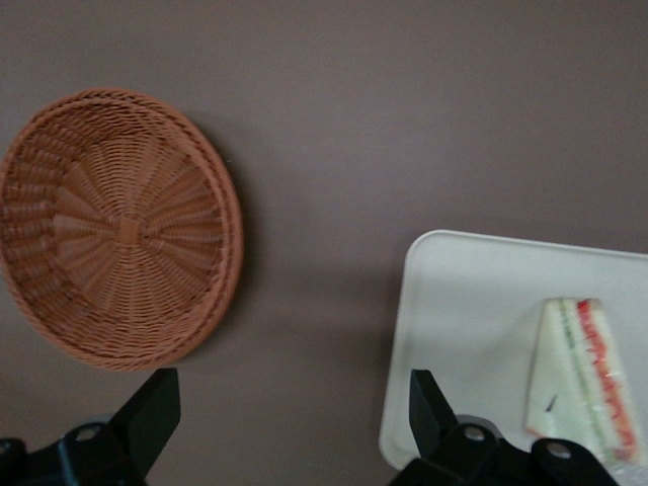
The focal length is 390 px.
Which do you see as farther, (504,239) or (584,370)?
(504,239)

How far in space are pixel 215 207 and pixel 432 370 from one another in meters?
0.291

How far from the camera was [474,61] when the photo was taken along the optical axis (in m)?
0.379

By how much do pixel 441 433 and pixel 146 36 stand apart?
1.603 feet

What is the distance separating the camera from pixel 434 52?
0.384m

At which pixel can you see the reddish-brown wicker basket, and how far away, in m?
[116,252], 0.454 m

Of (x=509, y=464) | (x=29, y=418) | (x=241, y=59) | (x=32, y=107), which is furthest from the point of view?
(x=29, y=418)

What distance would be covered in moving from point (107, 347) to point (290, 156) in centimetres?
29.1

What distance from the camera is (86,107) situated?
1.321ft

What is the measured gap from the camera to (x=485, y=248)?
1.292ft

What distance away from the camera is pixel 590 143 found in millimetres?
369

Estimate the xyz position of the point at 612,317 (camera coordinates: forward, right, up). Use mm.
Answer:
(382, 279, -68)

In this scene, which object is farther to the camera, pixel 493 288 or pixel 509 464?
pixel 493 288

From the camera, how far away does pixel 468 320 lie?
0.404 meters

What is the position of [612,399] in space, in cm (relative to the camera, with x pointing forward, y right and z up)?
(31.6, 23.1, -12.2)

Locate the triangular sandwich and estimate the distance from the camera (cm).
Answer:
(588, 379), 32.9 cm

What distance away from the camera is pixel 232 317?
446 millimetres

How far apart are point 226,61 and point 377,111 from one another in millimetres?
172

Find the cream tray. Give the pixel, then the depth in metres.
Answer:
[455, 304], 0.404 metres

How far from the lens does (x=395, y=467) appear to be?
1.404ft
